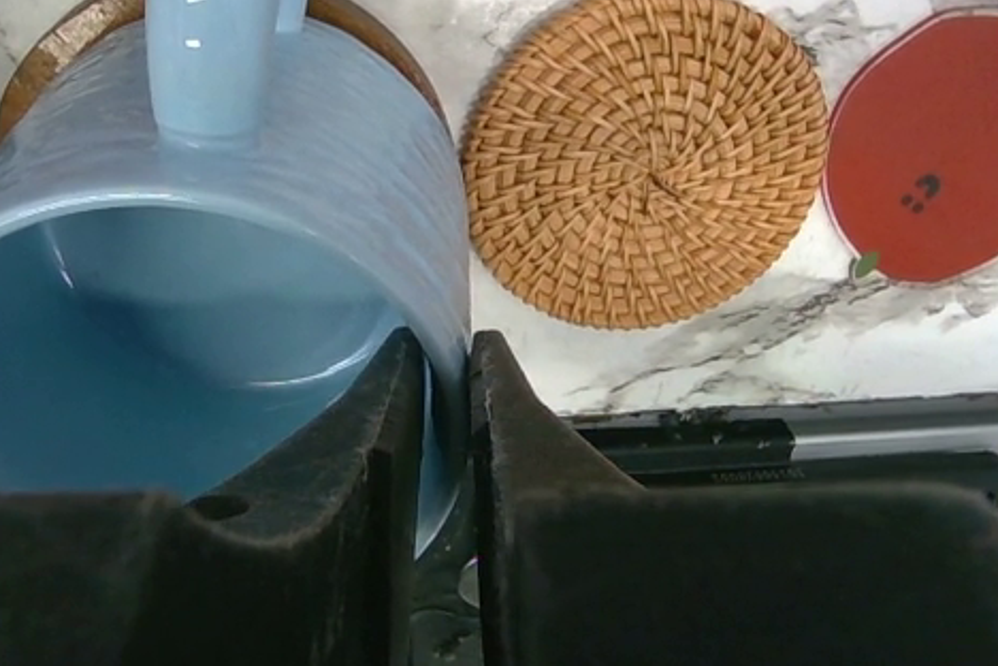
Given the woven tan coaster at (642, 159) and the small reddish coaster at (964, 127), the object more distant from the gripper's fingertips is the small reddish coaster.
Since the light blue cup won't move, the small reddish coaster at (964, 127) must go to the left in the image to meet it.
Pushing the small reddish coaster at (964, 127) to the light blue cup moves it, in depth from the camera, closer
